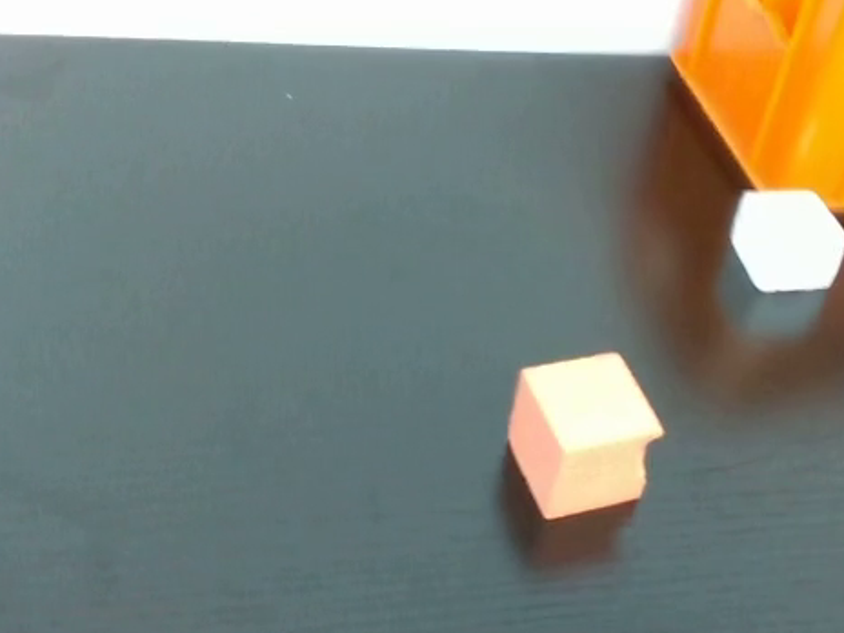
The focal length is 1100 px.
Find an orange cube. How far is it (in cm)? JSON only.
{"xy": [582, 426], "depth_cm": 35.9}
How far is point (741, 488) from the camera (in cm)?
39.9
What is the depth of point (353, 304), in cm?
43.9
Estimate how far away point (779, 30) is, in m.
0.51
